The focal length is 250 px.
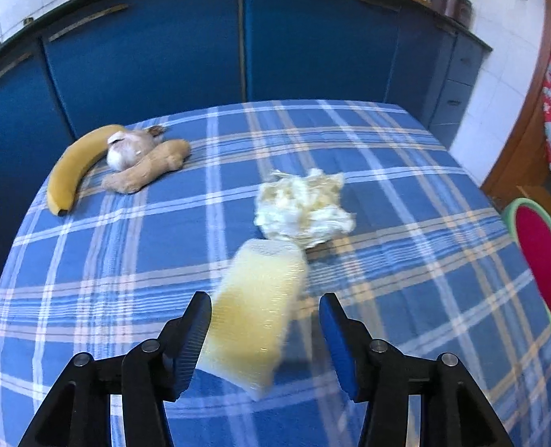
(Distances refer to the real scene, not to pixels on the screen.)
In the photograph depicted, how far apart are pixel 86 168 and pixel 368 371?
12.42 inches

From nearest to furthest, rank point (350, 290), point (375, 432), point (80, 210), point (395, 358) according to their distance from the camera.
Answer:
point (375, 432) < point (395, 358) < point (350, 290) < point (80, 210)

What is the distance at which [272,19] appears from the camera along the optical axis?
37.9 cm

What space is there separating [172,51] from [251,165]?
343 mm

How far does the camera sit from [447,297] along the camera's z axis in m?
0.143

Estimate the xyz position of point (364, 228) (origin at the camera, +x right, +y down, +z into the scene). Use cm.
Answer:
(6.8, 0.4, 18.1)

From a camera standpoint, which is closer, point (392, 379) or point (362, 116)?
point (392, 379)

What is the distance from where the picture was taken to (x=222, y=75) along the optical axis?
44.0cm

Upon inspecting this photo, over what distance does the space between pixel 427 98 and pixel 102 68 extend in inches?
41.44

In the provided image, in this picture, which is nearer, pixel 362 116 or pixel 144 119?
pixel 362 116

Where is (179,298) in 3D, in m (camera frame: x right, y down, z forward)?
(-0.060, 0.047, 0.143)

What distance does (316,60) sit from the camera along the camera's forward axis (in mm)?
497

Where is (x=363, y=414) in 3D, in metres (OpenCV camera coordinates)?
(0.049, 0.104, 0.100)

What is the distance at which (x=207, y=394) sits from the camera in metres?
0.107

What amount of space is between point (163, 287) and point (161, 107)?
42.5cm

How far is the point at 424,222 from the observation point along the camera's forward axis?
187 mm

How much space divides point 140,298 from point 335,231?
13.0cm

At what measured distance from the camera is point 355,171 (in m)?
0.223

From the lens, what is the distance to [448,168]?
0.789 feet

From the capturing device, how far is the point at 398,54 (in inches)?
22.04

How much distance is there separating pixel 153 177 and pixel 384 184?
0.213m

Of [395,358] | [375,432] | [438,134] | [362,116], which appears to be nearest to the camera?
[375,432]

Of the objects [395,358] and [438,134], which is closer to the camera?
[395,358]
